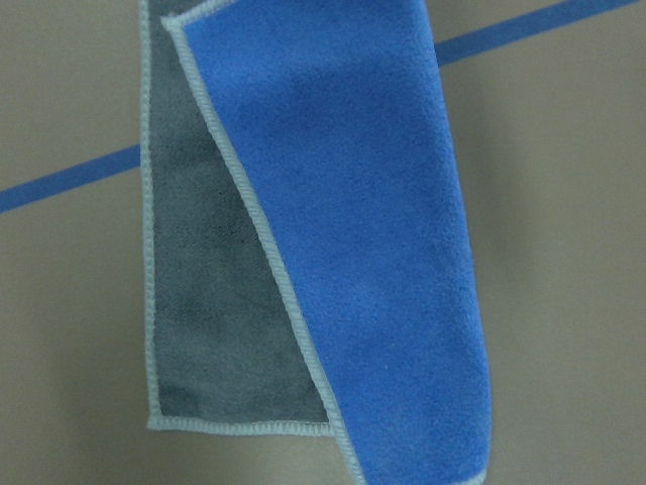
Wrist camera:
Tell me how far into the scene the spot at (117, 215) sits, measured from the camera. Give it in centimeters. 22.2 cm
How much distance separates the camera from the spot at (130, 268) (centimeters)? 22.4 cm
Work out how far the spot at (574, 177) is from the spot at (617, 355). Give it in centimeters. 8.4 cm
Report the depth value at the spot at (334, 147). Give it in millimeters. 212 mm
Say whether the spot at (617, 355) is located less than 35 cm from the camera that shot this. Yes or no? yes
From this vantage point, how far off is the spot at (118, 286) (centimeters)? 22.5 cm
